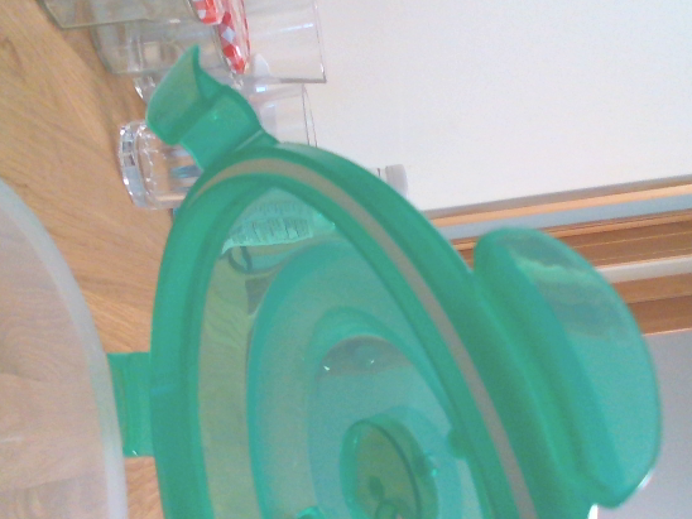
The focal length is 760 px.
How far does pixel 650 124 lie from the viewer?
92.4cm

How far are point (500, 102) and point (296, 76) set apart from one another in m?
0.35

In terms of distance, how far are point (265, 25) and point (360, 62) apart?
22.8 centimetres

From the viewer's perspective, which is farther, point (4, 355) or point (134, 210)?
point (134, 210)

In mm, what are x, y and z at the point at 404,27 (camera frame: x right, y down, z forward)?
(58, -232, 757)

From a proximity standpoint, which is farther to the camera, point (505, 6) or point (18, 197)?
point (505, 6)

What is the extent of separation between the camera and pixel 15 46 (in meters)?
0.40

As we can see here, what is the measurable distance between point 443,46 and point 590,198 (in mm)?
399

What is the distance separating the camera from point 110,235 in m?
0.51

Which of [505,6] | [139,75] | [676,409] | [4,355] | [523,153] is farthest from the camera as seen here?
[676,409]

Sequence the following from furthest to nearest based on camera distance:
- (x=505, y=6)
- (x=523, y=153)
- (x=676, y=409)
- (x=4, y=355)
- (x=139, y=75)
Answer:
(x=676, y=409)
(x=523, y=153)
(x=505, y=6)
(x=139, y=75)
(x=4, y=355)

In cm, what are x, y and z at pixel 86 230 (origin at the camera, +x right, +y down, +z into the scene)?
(-15.7, -1.8, 46.7)

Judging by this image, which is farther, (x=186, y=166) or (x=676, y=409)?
(x=676, y=409)

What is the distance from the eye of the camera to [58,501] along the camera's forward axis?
0.38 meters

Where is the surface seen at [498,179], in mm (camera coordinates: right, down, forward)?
(202, -106, 1014)

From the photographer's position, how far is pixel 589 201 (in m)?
1.08

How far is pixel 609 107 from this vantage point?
891mm

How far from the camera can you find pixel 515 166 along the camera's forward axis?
986 millimetres

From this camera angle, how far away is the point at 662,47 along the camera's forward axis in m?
0.81

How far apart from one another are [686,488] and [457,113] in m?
1.03

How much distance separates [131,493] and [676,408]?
1327 mm

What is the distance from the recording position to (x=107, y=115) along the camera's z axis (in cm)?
53.1

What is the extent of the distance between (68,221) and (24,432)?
13.3 centimetres
